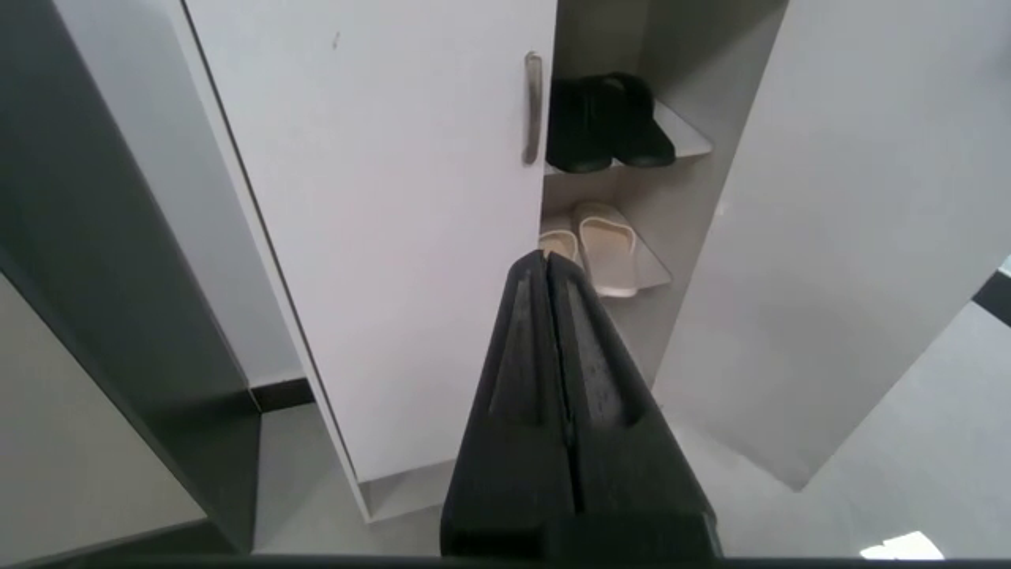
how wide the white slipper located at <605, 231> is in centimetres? 8.2
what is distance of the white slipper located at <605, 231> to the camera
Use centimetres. 78.2
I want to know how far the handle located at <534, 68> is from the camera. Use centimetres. 38.6
